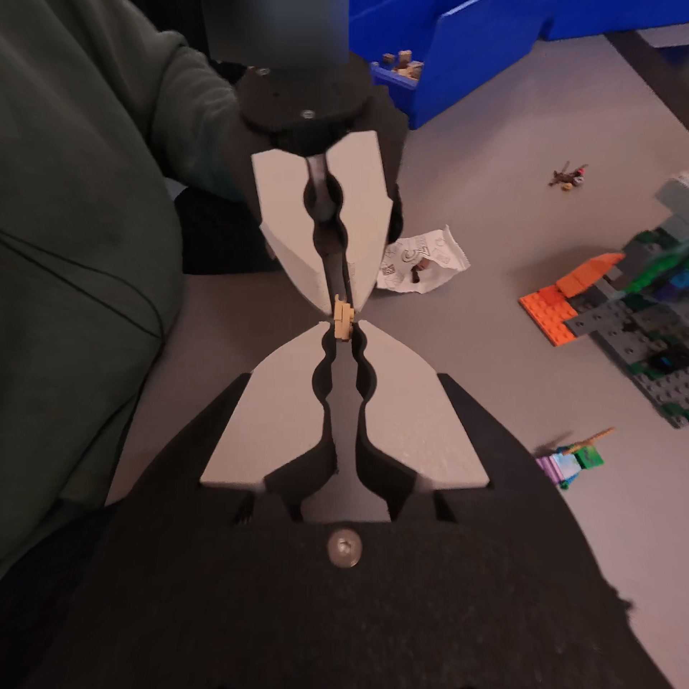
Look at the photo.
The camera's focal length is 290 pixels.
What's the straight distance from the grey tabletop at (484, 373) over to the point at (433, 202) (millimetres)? 195 mm
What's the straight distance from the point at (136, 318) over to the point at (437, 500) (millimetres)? 236 mm
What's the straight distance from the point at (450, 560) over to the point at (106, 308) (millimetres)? 241 mm
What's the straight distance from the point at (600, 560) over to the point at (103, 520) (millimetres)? 296 mm
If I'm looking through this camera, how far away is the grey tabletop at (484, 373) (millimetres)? 222 mm
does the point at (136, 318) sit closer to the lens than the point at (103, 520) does no
